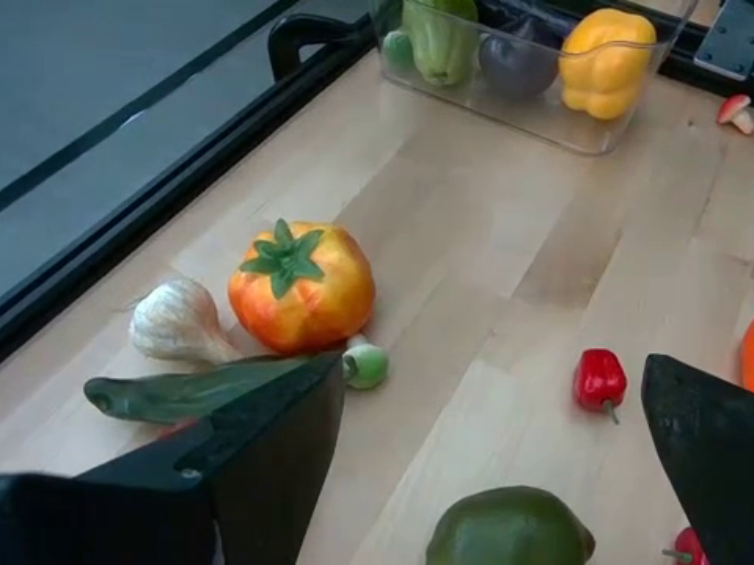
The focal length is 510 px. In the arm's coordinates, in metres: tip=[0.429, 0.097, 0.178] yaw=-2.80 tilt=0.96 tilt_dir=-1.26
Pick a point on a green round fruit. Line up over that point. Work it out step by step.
Green round fruit: pixel (508, 526)
Where the gripper would land: (461, 519)
Error right in the picture ≈ 0.021 m
Error up in the picture ≈ -0.004 m
Picture right, in the arm's axes = (cos(yaw), sin(yaw)) = (cos(-2.80), sin(-2.80)) = (-0.942, -0.335)
Picture up, in the arm's axes = (-sin(yaw), cos(yaw)) = (0.335, -0.942)
Move = error right × picture right + error up × picture up = 0.021 × (-0.942, -0.335) + (-0.004) × (0.335, -0.942) = (-0.021, -0.003) m
Target = tip + move = (0.429, 0.097) + (-0.021, -0.003) = (0.408, 0.094) m
Length of the move = √((-0.021)² + (-0.003)²) = 0.021 m
Lined up before moving (within 0.02 m)? 0.021 ≥ 0.02, so no
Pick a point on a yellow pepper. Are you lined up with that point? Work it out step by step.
Yellow pepper: pixel (602, 69)
Where the gripper would land: (461, 519)
Error right in the picture ≈ 0.112 m
Error up in the picture ≈ 0.320 m
Picture right, in the arm's axes = (cos(yaw), sin(yaw)) = (cos(-2.80), sin(-2.80)) = (-0.942, -0.335)
Picture up, in the arm's axes = (-sin(yaw), cos(yaw)) = (0.335, -0.942)
Move = error right × picture right + error up × picture up = 0.112 × (-0.942, -0.335) + 0.320 × (0.335, -0.942) = (0.002, -0.339) m
Target = tip + move = (0.429, 0.097) + (0.002, -0.339) = (0.431, -0.242) m
Length of the move = √(0.002² + (-0.339)²) = 0.339 m
Lined up (within 0.02 m)? 0.339 ≥ 0.02, so no
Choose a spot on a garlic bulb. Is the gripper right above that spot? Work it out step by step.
Garlic bulb: pixel (176, 335)
Where the gripper would land: (461, 519)
Error right in the picture ≈ -0.157 m
Error up in the picture ≈ 0.093 m
Picture right, in the arm's axes = (cos(yaw), sin(yaw)) = (cos(-2.80), sin(-2.80)) = (-0.942, -0.335)
Picture up, in the arm's axes = (-sin(yaw), cos(yaw)) = (0.335, -0.942)
Move = error right × picture right + error up × picture up = -0.157 × (-0.942, -0.335) + 0.093 × (0.335, -0.942) = (0.179, -0.035) m
Target = tip + move = (0.429, 0.097) + (0.179, -0.035) = (0.608, 0.062) m
Length of the move = √(0.179² + (-0.035)²) = 0.182 m
Lined up (within 0.02 m)? 0.182 ≥ 0.02, so no
